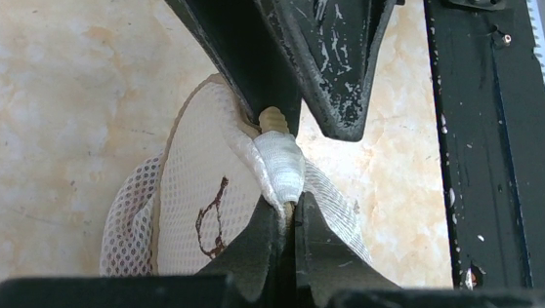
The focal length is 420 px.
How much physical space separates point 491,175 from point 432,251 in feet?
0.296

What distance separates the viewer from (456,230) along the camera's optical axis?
330 mm

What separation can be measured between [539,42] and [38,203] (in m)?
0.461

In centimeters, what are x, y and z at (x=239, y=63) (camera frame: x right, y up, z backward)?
(-1.0, 2.9, -13.7)

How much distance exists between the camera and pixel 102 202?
0.282m

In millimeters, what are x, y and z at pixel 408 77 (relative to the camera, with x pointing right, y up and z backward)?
(120, 67, -365)

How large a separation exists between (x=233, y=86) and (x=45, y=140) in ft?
0.668

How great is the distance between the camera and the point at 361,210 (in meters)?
0.319

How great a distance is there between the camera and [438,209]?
1.093 ft

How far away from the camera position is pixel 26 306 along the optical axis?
34mm

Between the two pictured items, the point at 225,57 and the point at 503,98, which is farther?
the point at 503,98

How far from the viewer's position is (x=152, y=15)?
330 mm

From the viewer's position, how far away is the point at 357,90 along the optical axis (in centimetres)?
12.1

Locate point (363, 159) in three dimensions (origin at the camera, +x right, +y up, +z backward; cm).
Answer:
(7.3, -0.4, -33.2)

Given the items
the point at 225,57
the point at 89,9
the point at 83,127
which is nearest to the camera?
the point at 225,57

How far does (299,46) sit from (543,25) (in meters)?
0.425

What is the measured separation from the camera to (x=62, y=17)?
313mm

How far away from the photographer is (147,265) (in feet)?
0.814

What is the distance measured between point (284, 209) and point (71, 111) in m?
0.227

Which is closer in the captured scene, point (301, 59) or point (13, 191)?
point (301, 59)

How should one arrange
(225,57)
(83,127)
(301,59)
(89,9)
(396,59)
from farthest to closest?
1. (396,59)
2. (89,9)
3. (83,127)
4. (225,57)
5. (301,59)

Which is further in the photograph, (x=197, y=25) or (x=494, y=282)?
(x=494, y=282)

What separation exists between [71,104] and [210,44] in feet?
0.667
